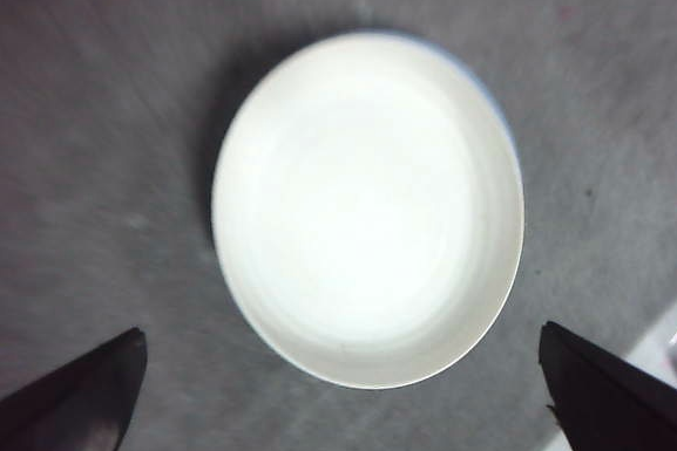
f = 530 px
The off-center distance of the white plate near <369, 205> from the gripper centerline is 0.014 m right.
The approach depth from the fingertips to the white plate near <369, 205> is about 0.216 m.
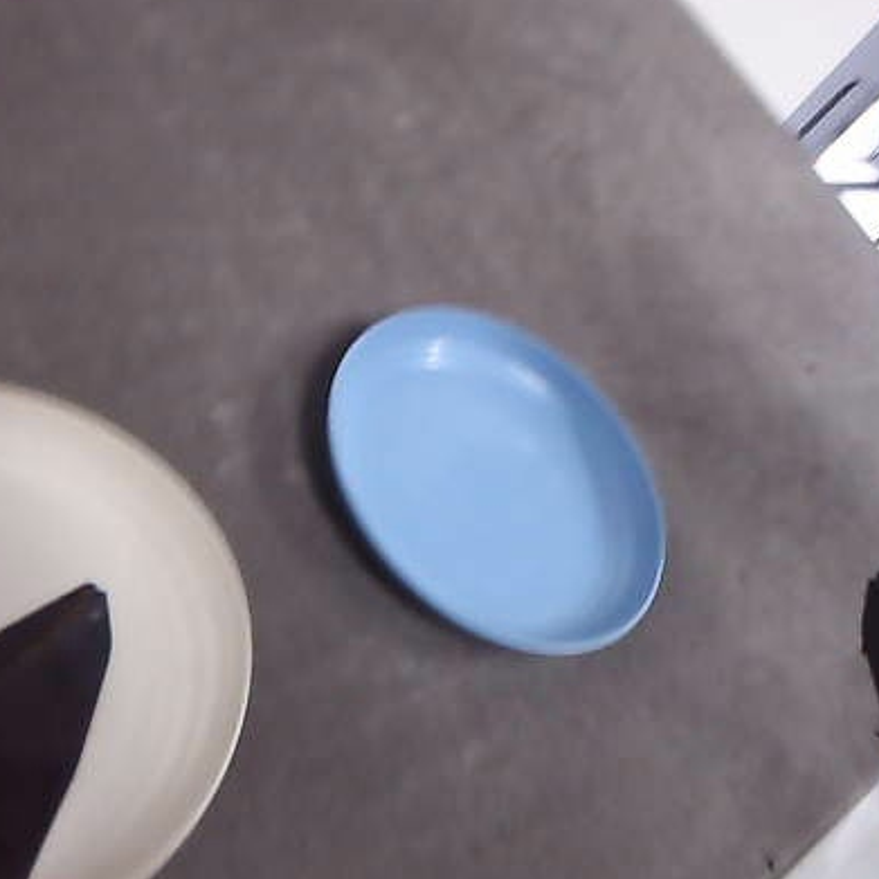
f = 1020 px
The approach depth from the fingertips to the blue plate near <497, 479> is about 0.376 m.
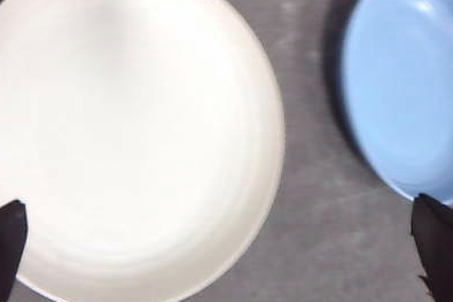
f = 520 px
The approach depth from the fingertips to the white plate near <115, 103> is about 0.194 m.
